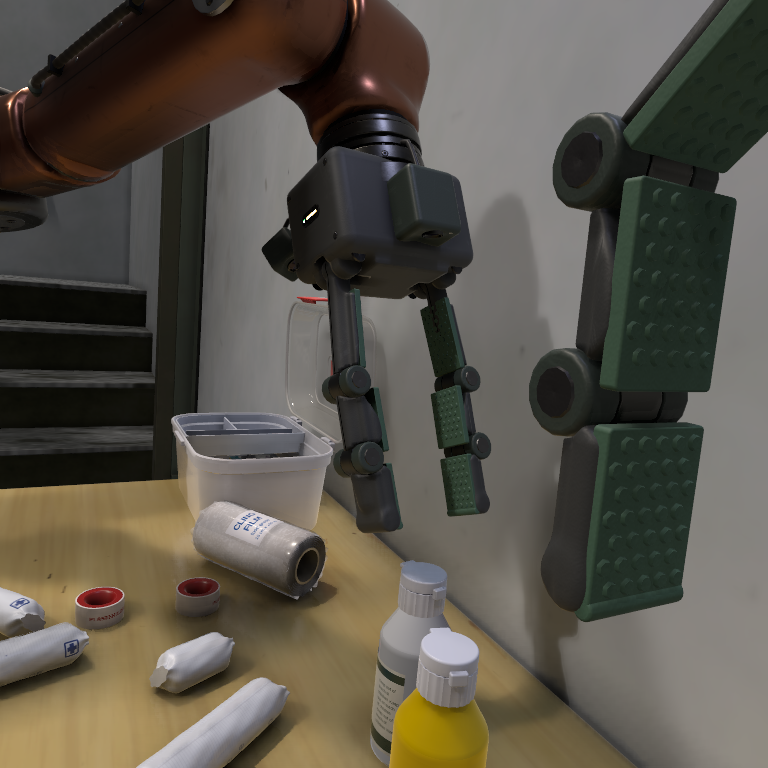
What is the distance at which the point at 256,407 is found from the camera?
1098 millimetres

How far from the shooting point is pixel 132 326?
2702mm

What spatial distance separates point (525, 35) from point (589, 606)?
1.533ft

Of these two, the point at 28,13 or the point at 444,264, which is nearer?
the point at 444,264

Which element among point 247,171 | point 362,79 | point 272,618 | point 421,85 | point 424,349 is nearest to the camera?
point 362,79

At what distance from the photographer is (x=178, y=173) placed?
5.090ft

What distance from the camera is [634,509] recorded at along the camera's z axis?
0.341ft

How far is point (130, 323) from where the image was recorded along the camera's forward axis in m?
2.705

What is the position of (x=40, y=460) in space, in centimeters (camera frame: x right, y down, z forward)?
(-106.9, 23.8, 189.2)

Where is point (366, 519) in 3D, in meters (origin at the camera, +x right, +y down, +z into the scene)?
(-0.009, 0.069, 0.311)

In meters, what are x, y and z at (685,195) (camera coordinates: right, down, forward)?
(0.049, -0.031, 0.099)

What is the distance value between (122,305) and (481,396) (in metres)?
2.529

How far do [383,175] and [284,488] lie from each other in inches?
14.72

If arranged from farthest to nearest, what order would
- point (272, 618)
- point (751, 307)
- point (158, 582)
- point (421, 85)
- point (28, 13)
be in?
point (28, 13) → point (158, 582) → point (272, 618) → point (421, 85) → point (751, 307)

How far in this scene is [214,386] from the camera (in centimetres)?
142.0

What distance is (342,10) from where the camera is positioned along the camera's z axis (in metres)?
0.327

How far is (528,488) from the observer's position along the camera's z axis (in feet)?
1.463

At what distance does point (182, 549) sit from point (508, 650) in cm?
31.3

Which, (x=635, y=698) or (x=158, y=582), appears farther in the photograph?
(x=158, y=582)

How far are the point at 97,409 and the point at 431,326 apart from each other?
2.113 metres

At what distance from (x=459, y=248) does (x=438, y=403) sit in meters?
0.092

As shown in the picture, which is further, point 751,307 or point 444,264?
point 444,264

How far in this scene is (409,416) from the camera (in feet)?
1.980
